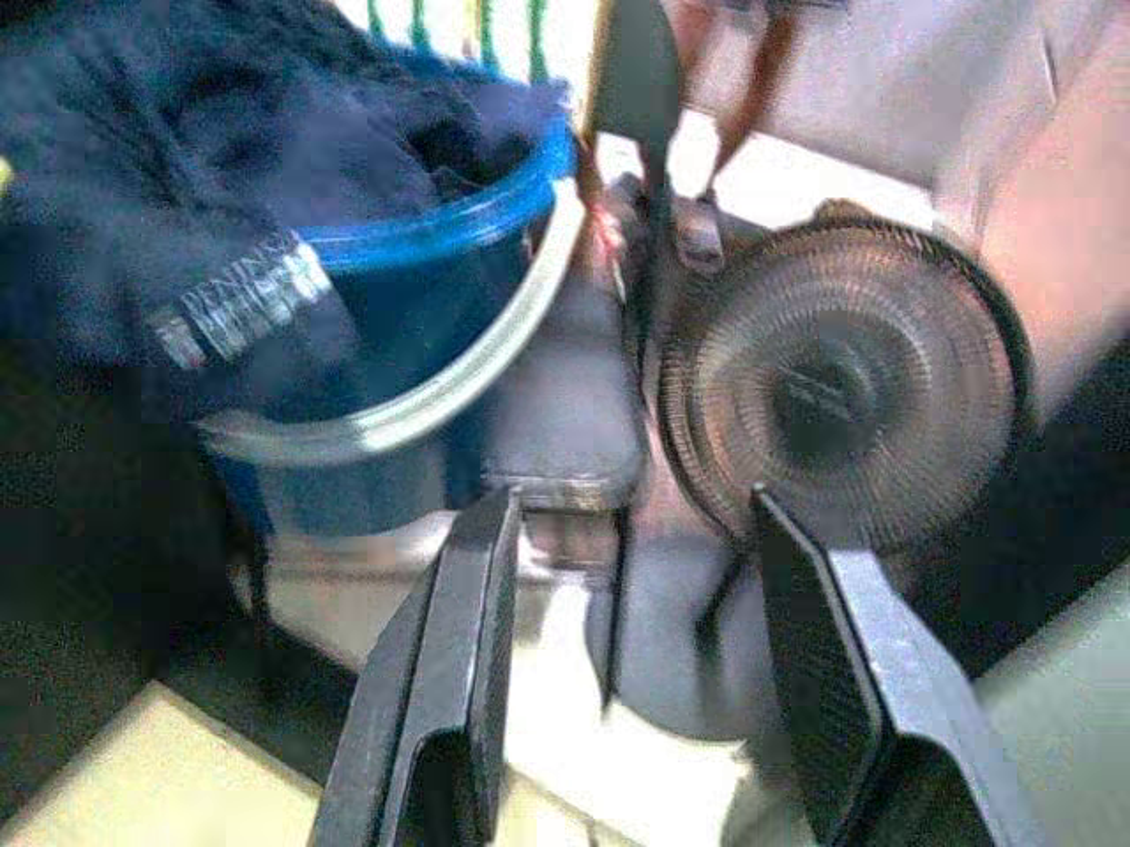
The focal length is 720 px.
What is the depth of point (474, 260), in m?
0.359
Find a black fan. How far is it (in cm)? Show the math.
Location: (844, 371)
Edge pixels: (663, 364), (1028, 399)
Apparent span = √((1028 − 663)² + (399 − 364)²) = 367 px
Physical span ≈ 30.6 cm
Distance from the camera = focal length × physical span / apparent span = 720 × 30.6 / 367 = 60.0 cm
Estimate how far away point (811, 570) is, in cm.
8.7
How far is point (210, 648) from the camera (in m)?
0.869
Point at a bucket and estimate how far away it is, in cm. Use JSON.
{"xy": [371, 449], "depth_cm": 42.2}
